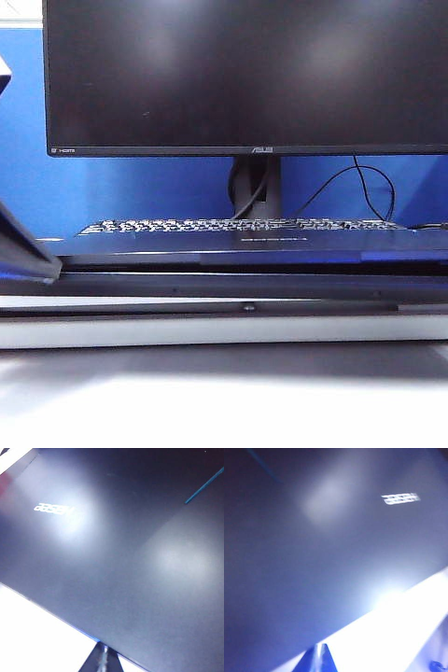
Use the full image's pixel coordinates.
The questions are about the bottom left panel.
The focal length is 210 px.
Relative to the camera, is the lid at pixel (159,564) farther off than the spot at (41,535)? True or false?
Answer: False
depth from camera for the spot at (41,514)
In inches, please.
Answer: 7.2 in
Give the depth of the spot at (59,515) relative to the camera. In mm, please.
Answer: 172 mm
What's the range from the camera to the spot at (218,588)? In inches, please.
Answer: 3.6 in
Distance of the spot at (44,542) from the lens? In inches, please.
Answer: 6.2 in
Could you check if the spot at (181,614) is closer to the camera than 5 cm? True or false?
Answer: False
